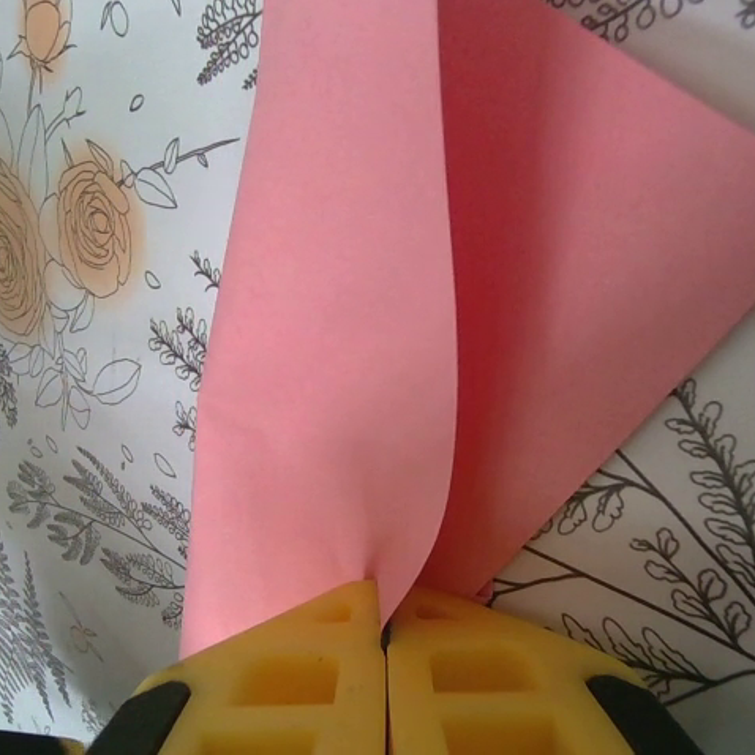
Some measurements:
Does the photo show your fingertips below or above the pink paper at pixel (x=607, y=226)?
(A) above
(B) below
B
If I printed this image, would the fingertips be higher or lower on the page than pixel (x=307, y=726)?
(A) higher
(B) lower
A
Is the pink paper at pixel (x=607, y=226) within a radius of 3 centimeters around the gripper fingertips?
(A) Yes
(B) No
B
